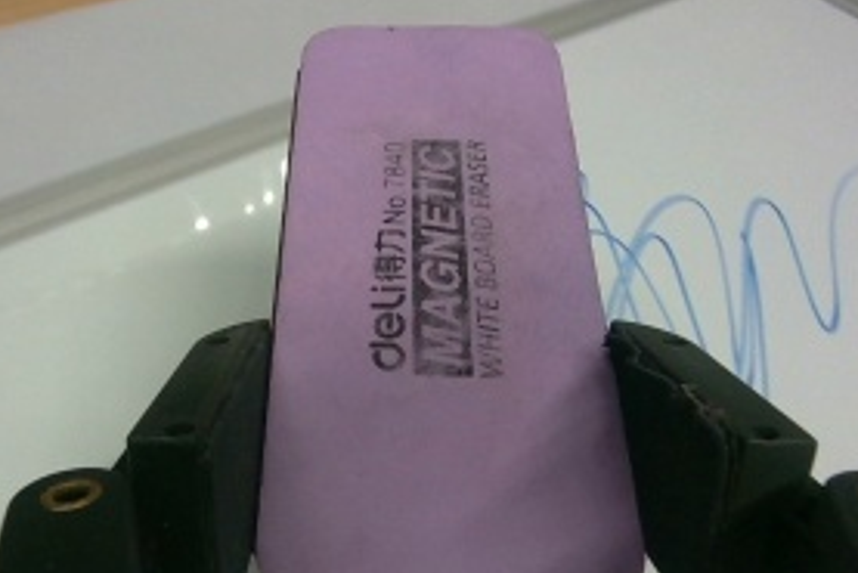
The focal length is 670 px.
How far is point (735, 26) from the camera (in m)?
0.29
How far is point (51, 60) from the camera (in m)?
0.25
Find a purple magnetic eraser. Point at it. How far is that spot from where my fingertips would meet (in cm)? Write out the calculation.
Where the fingertips would meet: pixel (435, 389), depth ≈ 11.2 cm
Purple magnetic eraser: pixel (450, 521), depth ≈ 7.8 cm
Ahead = object depth - fingertip depth = 7.8 - 11.2 = -3.4 cm
Right of the fingertips ≈ -0.2 cm
Down from the fingertips ≈ 1.3 cm
Straight-line distance = √(ahead² + right² + down²) = √((-3.4)² + (-0.2)² + 1.3²) = 3.6 cm
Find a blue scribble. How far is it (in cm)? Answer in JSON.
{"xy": [652, 240], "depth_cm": 21.3}
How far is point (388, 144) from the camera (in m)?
0.10
